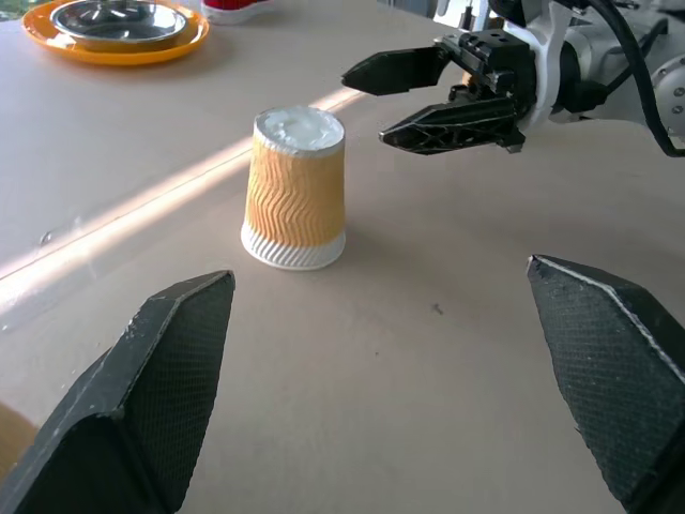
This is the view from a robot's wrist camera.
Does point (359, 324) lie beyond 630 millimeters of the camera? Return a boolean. False
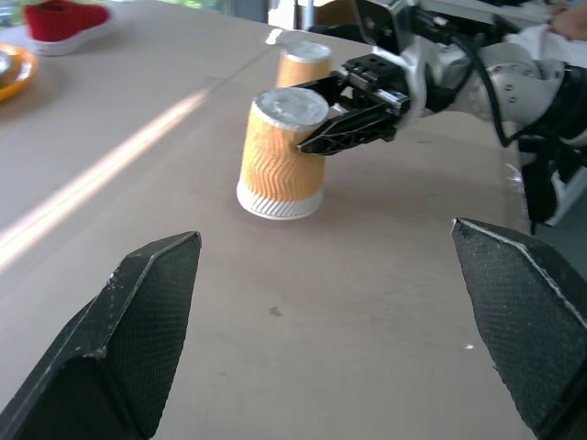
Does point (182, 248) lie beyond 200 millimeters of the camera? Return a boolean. False
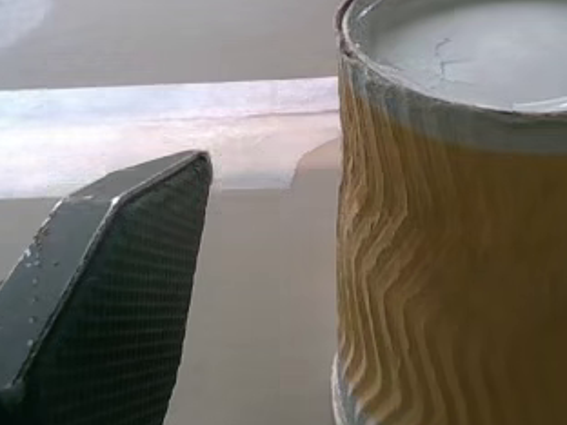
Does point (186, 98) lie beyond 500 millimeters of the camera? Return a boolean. False
